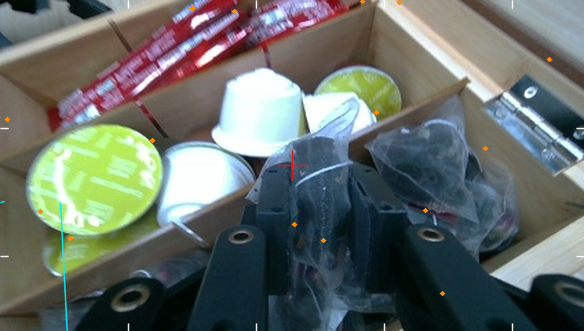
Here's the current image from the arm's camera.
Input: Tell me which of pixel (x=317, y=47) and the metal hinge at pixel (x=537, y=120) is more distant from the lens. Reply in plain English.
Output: Farther: pixel (x=317, y=47)
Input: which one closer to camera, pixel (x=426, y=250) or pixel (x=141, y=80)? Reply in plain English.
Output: Pixel (x=426, y=250), by the look of it.
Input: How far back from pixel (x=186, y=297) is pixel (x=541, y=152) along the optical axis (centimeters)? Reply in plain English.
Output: 5.4 centimetres.
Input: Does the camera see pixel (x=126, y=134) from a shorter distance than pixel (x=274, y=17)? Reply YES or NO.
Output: YES
